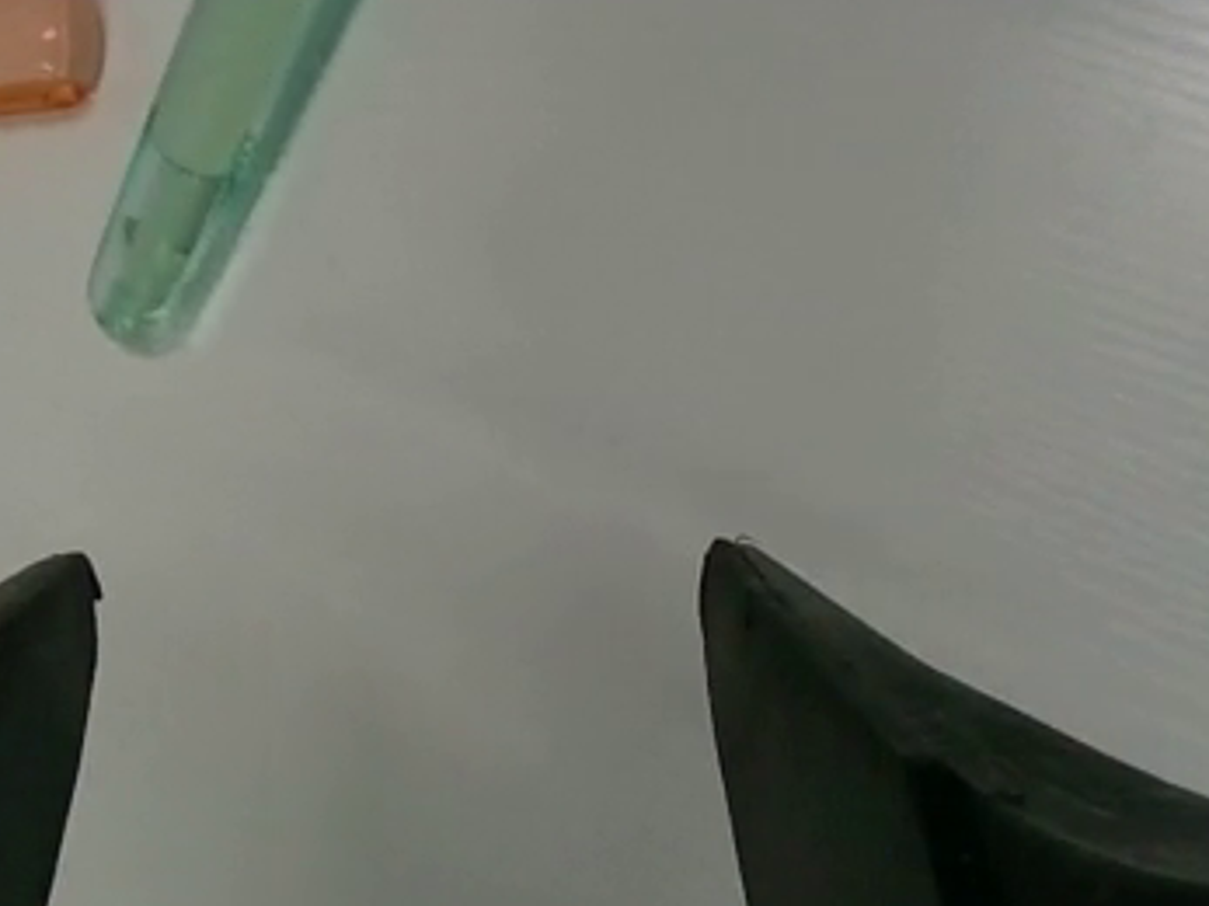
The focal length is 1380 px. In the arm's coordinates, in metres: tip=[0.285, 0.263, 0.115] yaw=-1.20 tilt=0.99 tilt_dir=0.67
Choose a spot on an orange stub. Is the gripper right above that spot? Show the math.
Orange stub: at (8, 43)
Going straight down, the gripper lands at: (631, 541)
Gap right in the picture ≈ -0.116 m
Gap up in the picture ≈ 0.094 m
Picture right, in the arm's axes = (cos(yaw), sin(yaw)) = (cos(-1.20), sin(-1.20)) = (0.362, -0.932)
Picture up, in the arm's axes = (-sin(yaw), cos(yaw)) = (0.932, 0.362)
Move = gap right * picture right + gap up * picture up = -0.116 * (0.362, -0.932) + 0.094 * (0.932, 0.362) = (0.046, 0.142) m
Goal = tip + move = (0.285, 0.263) + (0.046, 0.142) = (0.331, 0.405) m
Distance to move = sqrt(0.046^2 + 0.142^2) = 0.149 m
Lined up (within 0.02 m)? 0.149 >= 0.02, so no
